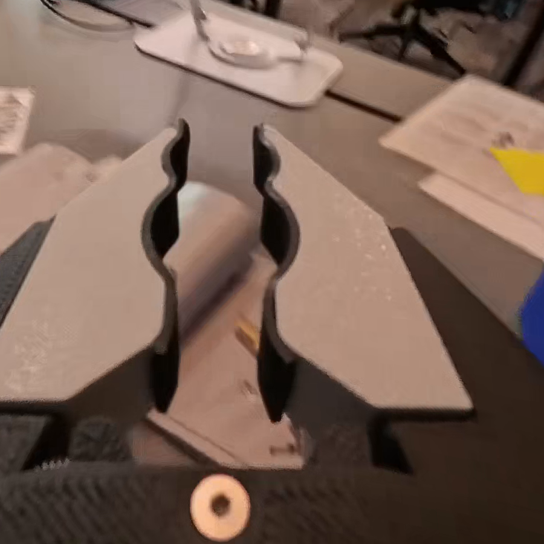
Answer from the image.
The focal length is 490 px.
Input: The spot at column 300, row 35 — depth? Use cm. Digits only.
Output: 63.9
Input: The spot at column 402, row 273 — depth? Use cm. Digits only.
Output: 8.8
Input: The spot at column 350, row 41 — depth? Use cm. Digits only.
Output: 252.3
